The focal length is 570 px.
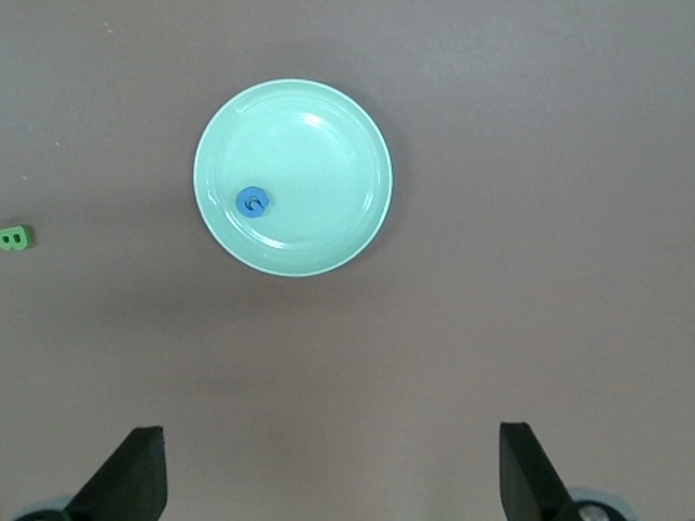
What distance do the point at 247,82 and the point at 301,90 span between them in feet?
0.193

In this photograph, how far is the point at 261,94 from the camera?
553 millimetres

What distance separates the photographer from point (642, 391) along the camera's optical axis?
2.114 ft

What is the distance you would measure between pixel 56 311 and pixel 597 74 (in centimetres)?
62.8

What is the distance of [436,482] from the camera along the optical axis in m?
0.680

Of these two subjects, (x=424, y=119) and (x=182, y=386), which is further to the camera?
(x=182, y=386)

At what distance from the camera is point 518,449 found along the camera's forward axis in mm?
133

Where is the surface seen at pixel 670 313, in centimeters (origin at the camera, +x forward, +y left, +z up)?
(61.9, -36.1, -5.9)

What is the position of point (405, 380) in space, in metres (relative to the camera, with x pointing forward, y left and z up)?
(0.647, -0.066, -0.135)

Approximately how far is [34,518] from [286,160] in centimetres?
49.5

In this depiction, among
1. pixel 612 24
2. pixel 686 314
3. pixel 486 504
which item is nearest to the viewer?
pixel 612 24

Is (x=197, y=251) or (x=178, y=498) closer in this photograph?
(x=197, y=251)

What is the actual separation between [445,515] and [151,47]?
0.618 meters

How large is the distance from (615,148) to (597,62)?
91 mm

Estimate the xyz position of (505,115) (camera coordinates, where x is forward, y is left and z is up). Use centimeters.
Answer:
(56.8, -16.2, 14.9)

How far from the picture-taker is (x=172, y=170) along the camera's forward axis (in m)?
0.591

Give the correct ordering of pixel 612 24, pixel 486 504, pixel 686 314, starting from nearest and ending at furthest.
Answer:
pixel 612 24, pixel 686 314, pixel 486 504

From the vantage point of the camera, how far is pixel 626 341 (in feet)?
2.063

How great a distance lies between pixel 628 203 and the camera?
1.931 ft

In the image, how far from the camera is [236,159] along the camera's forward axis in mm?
581

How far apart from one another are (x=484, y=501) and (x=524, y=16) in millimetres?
547

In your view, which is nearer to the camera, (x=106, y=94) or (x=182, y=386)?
(x=106, y=94)

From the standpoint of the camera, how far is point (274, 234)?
600mm
